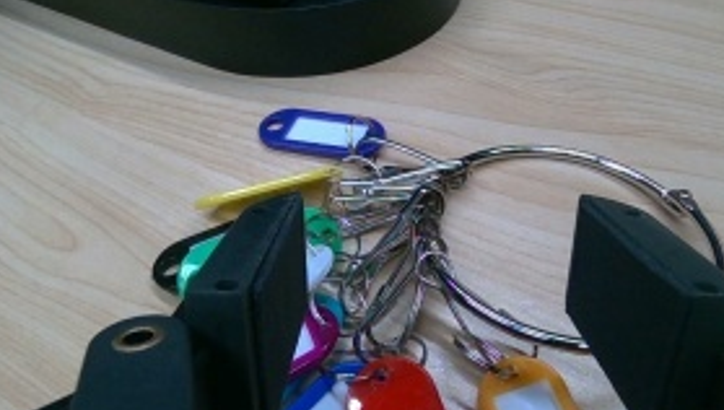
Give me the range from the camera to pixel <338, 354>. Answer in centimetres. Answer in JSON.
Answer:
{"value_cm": 14.3}
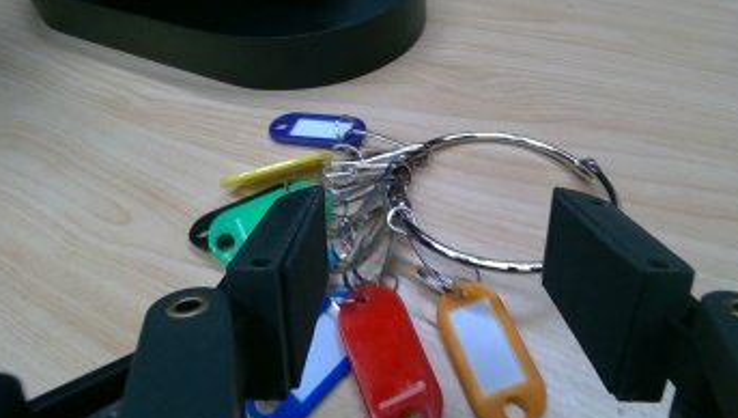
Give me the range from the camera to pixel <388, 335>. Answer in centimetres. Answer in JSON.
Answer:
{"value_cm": 14.0}
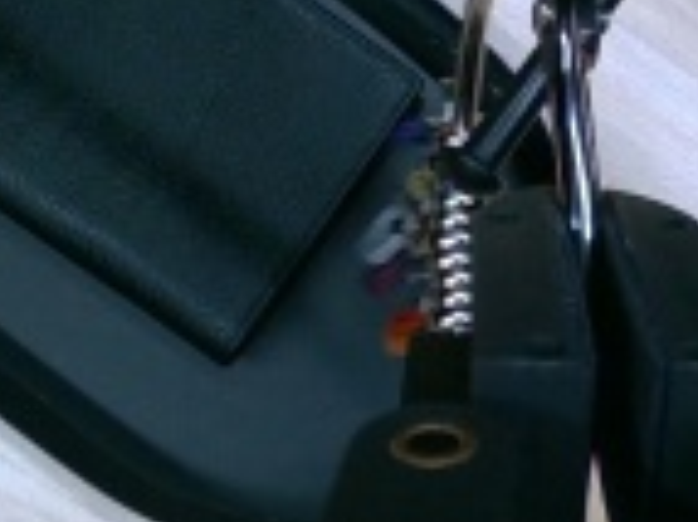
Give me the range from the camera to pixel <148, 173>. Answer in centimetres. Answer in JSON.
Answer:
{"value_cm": 31.1}
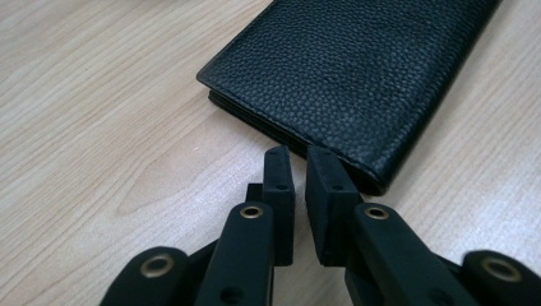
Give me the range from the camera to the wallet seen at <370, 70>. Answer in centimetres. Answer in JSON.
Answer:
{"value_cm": 10.1}
